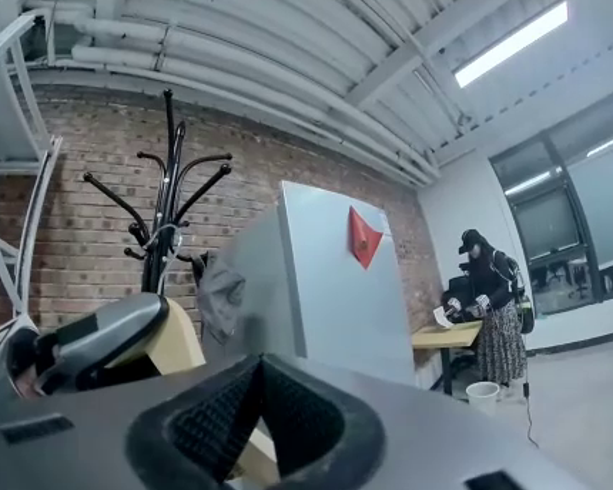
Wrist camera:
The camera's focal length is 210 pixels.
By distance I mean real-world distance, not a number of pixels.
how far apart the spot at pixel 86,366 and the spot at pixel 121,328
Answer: 41 mm
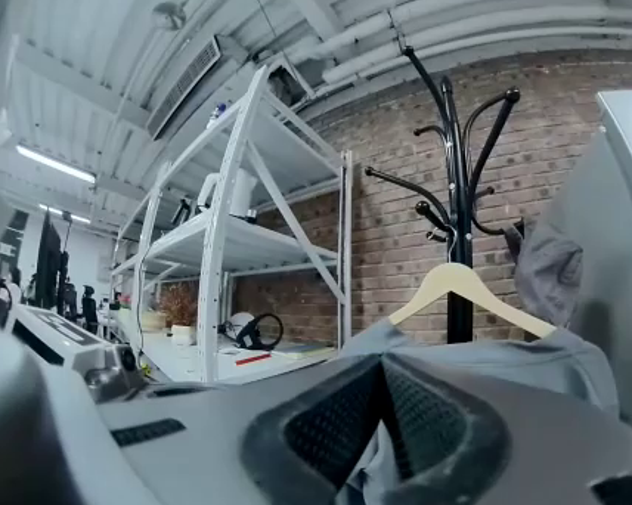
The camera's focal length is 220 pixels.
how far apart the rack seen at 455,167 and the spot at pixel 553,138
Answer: 811 mm
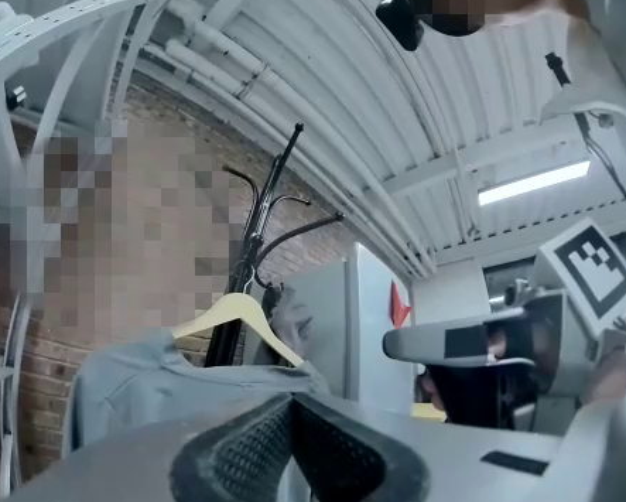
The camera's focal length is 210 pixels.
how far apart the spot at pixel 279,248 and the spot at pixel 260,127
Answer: 798 mm
